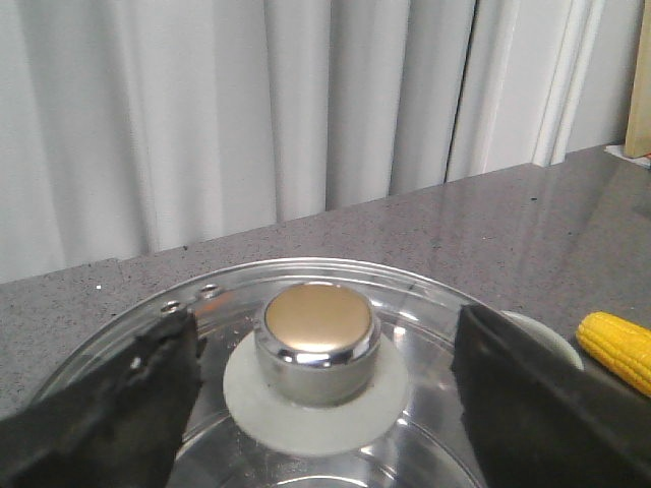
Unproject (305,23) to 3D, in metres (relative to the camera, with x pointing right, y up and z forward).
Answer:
(-0.023, 0.225, 0.566)

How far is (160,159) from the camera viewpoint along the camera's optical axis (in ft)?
1.81

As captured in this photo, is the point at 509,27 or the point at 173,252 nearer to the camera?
the point at 173,252

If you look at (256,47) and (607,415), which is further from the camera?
(256,47)

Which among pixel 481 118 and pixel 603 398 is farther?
pixel 481 118

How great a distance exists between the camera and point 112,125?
0.52 metres

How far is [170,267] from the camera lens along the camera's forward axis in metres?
0.55

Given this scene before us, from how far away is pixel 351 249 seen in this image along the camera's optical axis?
600 millimetres

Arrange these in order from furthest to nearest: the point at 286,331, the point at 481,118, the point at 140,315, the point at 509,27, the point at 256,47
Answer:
the point at 481,118 → the point at 509,27 → the point at 256,47 → the point at 140,315 → the point at 286,331

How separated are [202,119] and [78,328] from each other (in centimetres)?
24.1

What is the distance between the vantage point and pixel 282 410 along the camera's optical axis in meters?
0.17

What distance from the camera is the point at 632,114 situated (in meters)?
0.89

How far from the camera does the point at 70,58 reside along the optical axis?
1.532ft

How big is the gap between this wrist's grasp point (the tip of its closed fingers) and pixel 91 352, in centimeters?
17.4

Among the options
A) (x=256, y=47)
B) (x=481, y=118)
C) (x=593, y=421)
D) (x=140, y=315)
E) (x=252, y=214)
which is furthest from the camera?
(x=481, y=118)

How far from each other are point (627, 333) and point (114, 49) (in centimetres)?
53.0

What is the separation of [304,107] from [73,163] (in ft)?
0.86

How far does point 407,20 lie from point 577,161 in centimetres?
44.5

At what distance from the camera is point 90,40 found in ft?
1.56

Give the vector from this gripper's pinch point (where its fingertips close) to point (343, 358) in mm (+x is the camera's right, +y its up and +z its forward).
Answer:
(6, -10, 42)

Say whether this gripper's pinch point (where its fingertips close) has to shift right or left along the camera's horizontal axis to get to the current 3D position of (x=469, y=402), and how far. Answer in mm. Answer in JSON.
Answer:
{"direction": "right", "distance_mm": 31}

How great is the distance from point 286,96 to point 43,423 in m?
0.57

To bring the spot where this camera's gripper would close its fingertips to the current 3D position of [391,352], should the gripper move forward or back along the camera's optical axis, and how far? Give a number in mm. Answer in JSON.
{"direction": "forward", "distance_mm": 76}

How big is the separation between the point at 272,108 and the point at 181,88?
0.398 ft

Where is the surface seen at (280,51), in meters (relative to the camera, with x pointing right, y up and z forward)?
(-0.053, 0.198, 0.579)

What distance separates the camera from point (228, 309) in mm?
295

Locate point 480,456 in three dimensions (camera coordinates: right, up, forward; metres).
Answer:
(0.031, -0.047, 0.103)
